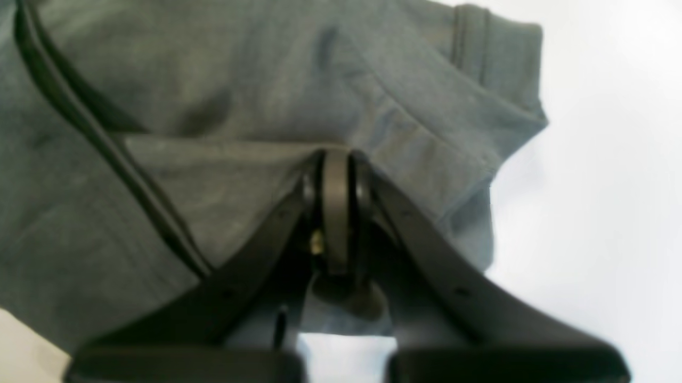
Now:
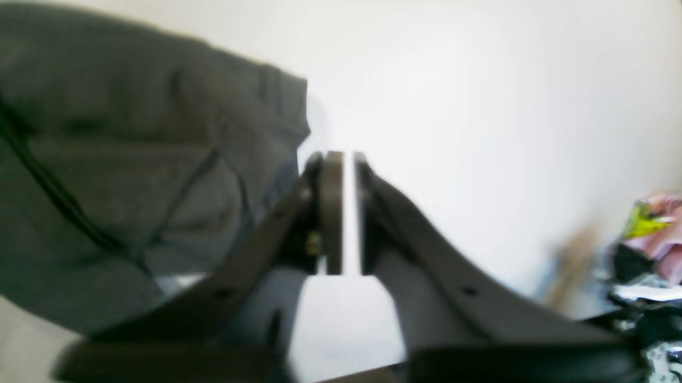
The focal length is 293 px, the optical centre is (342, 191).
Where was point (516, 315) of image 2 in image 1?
on the gripper
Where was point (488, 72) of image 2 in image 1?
out of view
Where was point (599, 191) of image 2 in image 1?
out of view
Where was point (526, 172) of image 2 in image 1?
out of view
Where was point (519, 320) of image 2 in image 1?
on the gripper
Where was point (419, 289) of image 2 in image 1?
on the gripper
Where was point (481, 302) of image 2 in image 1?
on the gripper
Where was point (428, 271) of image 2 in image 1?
on the gripper
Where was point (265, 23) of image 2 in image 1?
out of view
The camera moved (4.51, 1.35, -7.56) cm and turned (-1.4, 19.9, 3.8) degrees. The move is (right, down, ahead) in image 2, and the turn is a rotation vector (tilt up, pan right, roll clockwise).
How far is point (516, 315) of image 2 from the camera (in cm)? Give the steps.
Same point in image 1: it moves with the camera, so can't triangulate
Depth by eye ≈ 5.3 cm
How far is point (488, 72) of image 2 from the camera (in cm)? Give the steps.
Same point in image 1: out of view, so can't triangulate
Depth by eye ≈ 27.2 cm
